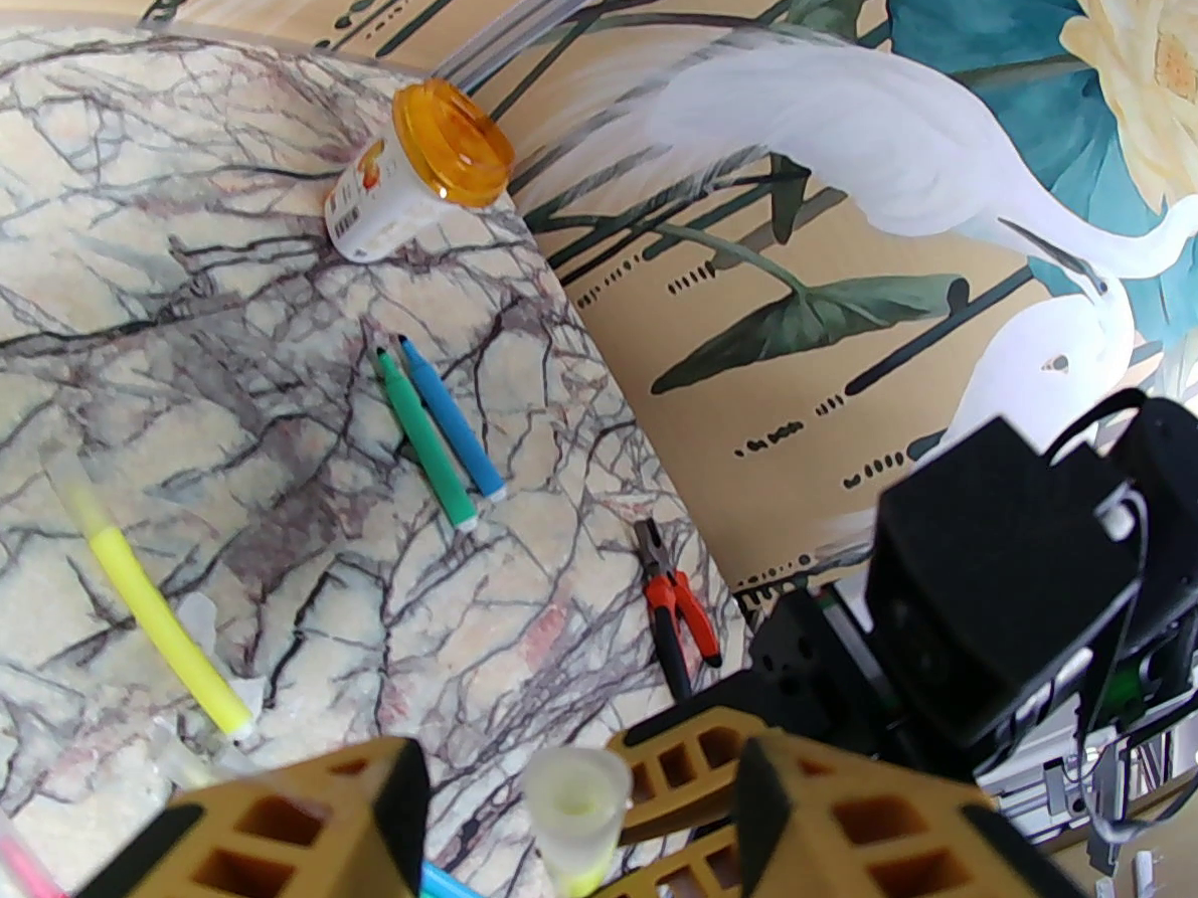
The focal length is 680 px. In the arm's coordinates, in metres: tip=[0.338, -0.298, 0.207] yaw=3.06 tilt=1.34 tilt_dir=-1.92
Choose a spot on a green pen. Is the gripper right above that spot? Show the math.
Green pen: pixel (404, 399)
Going straight down, the gripper lands at: (156, 794)
Gap right in the picture ~ 0.076 m
Gap up in the picture ~ 0.253 m
Picture right, in the arm's axes = (cos(yaw), sin(yaw)) = (cos(3.06), sin(3.06)) = (-0.997, 0.082)
Picture up, in the arm's axes = (-sin(yaw), cos(yaw)) = (-0.082, -0.997)
Move = gap right * picture right + gap up * picture up = 0.076 * (-0.997, 0.082) + 0.253 * (-0.082, -0.997) = (-0.097, -0.246) m
Goal = tip + move = (0.338, -0.298) + (-0.097, -0.246) = (0.241, -0.544) m
Distance to move = sqrt((-0.097)**2 + (-0.246)**2) = 0.264 m
Lined up (within 0.02 m)? 0.264 >= 0.02, so no
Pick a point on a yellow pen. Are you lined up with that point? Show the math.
Yellow pen: pixel (68, 479)
Going straight down, the gripper lands at: (156, 794)
Gap right in the picture ~ -0.074 m
Gap up in the picture ~ 0.099 m
Picture right, in the arm's axes = (cos(yaw), sin(yaw)) = (cos(3.06), sin(3.06)) = (-0.997, 0.082)
Picture up, in the arm's axes = (-sin(yaw), cos(yaw)) = (-0.082, -0.997)
Move = gap right * picture right + gap up * picture up = -0.074 * (-0.997, 0.082) + 0.099 * (-0.082, -0.997) = (0.066, -0.105) m
Goal = tip + move = (0.338, -0.298) + (0.066, -0.105) = (0.404, -0.403) m
Distance to move = sqrt(0.066**2 + (-0.105)**2) = 0.124 m
Lined up (within 0.02 m)? 0.124 >= 0.02, so no
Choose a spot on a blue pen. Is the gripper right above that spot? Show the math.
Blue pen: pixel (445, 410)
Going straight down, the gripper lands at: (156, 794)
Gap right in the picture ~ 0.106 m
Gap up in the picture ~ 0.265 m
Picture right, in the arm's axes = (cos(yaw), sin(yaw)) = (cos(3.06), sin(3.06)) = (-0.997, 0.082)
Picture up, in the arm's axes = (-sin(yaw), cos(yaw)) = (-0.082, -0.997)
Move = gap right * picture right + gap up * picture up = 0.106 * (-0.997, 0.082) + 0.265 * (-0.082, -0.997) = (-0.127, -0.256) m
Goal = tip + move = (0.338, -0.298) + (-0.127, -0.256) = (0.211, -0.554) m
Distance to move = sqrt((-0.127)**2 + (-0.256)**2) = 0.286 m
Lined up (within 0.02 m)? 0.286 >= 0.02, so no
